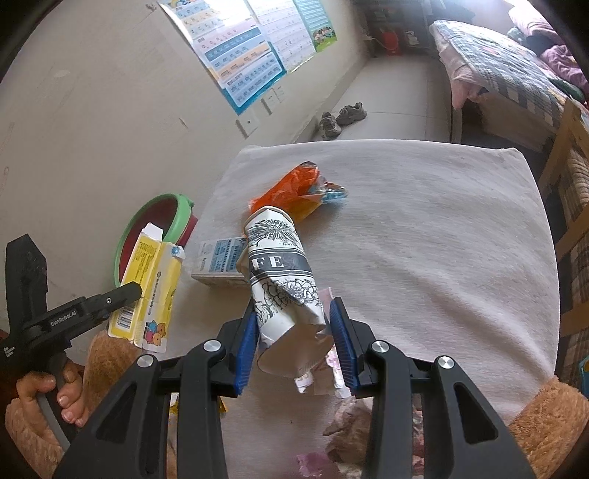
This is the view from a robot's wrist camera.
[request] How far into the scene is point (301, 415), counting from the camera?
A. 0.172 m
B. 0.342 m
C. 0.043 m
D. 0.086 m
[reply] A
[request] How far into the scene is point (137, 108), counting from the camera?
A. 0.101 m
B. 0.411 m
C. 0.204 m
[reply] B
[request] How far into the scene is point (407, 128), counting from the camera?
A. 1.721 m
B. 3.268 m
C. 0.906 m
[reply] C
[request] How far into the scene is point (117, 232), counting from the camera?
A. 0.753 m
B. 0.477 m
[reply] B
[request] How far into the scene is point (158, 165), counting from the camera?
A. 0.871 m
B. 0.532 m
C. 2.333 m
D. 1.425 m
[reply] B
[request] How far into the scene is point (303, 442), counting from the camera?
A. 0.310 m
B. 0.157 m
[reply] B
